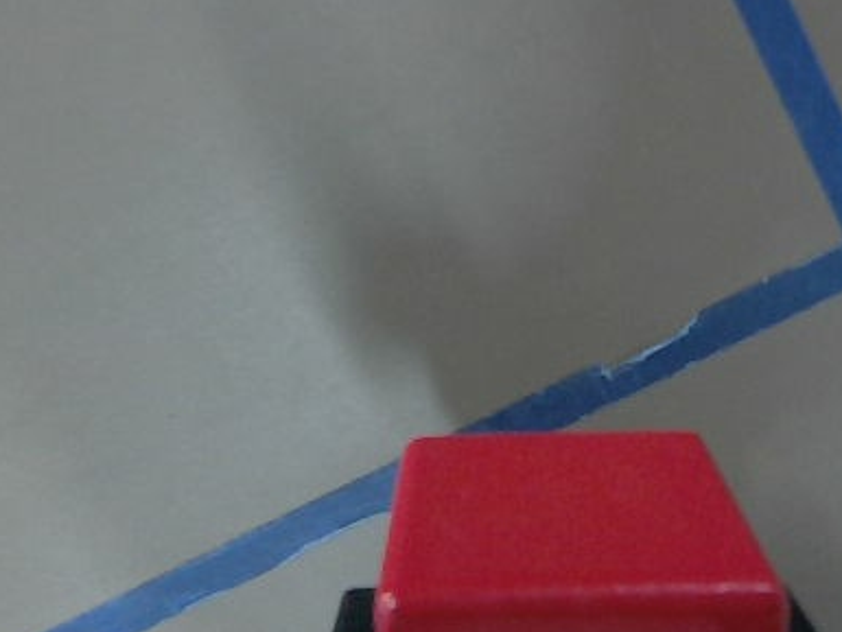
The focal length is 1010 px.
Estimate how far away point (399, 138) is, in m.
0.208
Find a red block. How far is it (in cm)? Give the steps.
Position in the image: (582, 606)
Edges: (377, 615), (788, 615)
Size in the image = 788 - 377 = 411 px
True size ~ 4.9 cm
Depth = focal length * true size / size in the image = 1010 * 4.9 / 411 = 12.0 cm
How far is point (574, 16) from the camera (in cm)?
20.3
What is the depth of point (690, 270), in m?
0.212
